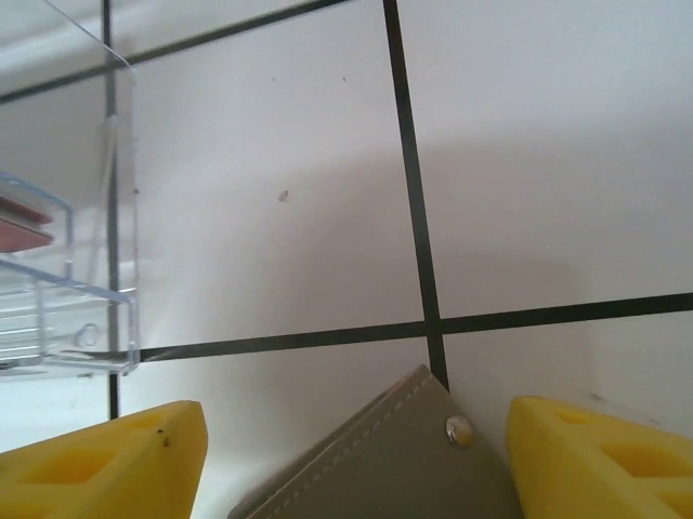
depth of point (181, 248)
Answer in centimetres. 13.1 cm
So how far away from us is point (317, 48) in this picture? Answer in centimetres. 12.7 cm
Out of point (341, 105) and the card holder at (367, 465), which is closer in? the card holder at (367, 465)
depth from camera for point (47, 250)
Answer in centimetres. 14.5 cm
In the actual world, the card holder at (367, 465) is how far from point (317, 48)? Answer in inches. 4.6 in
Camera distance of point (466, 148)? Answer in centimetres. 11.2 cm
